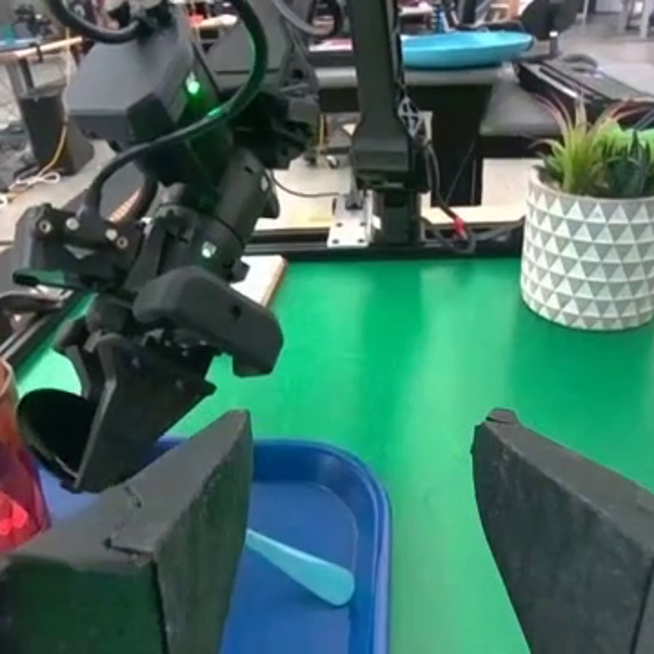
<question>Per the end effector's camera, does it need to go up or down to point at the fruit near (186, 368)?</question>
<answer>I can't see the fruit here.</answer>
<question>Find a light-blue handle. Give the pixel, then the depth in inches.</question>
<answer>(307, 567), 14 inches</answer>
